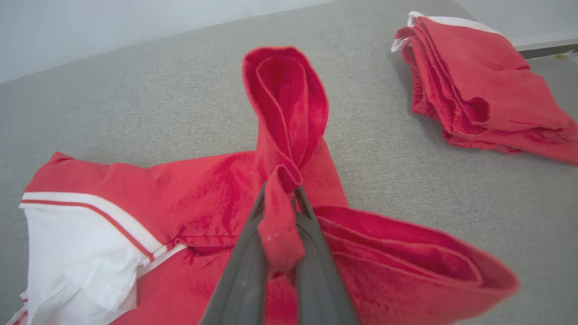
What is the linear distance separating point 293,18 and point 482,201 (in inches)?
13.62

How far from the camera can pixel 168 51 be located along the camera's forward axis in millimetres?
327

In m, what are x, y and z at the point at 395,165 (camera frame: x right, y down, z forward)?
(0.102, -0.013, 0.210)

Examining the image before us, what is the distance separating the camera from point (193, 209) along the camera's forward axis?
19.1 cm

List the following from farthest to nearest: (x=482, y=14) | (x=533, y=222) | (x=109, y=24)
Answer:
(x=482, y=14) → (x=109, y=24) → (x=533, y=222)

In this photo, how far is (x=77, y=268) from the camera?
0.17 metres

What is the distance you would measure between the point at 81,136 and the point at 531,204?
0.49m

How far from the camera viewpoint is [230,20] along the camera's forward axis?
0.49 meters

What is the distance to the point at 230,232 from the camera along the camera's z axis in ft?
0.60

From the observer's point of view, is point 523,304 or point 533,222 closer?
point 523,304

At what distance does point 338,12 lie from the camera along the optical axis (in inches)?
13.00

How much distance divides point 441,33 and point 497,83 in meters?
0.07

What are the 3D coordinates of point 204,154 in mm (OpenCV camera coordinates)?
(-89, -26, 233)

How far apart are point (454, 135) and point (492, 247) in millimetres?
101

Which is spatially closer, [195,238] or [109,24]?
[195,238]

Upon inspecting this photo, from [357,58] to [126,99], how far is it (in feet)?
0.99

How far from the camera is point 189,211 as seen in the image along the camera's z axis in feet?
0.62

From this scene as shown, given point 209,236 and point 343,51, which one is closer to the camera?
point 209,236

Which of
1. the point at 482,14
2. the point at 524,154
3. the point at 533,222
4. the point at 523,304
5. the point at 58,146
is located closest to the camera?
the point at 523,304

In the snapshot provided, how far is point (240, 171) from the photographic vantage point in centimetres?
20.2

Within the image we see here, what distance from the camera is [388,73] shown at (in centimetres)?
25.7

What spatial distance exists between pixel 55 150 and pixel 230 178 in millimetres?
245

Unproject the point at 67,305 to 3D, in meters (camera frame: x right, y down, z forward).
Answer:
(-0.188, 0.108, 0.176)
